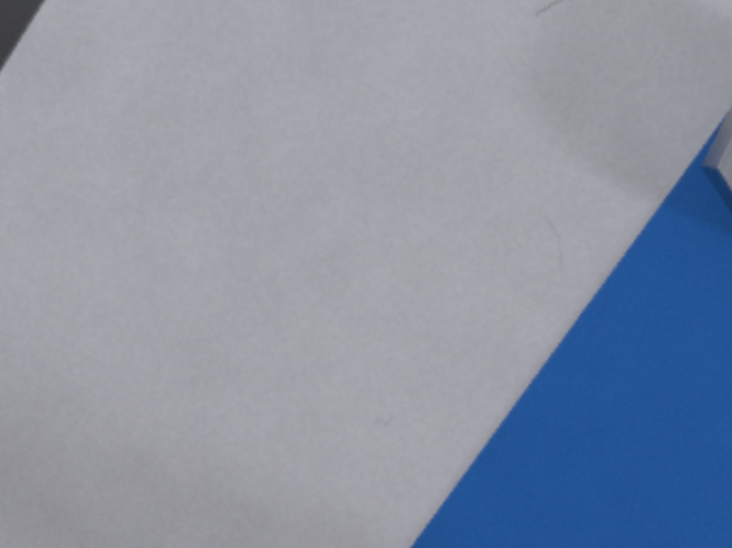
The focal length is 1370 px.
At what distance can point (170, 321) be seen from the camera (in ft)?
0.53

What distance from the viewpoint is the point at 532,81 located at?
155mm

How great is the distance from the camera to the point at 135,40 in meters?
0.16

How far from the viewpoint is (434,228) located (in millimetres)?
157

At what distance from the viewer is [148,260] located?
0.16m

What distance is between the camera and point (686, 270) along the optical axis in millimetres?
155
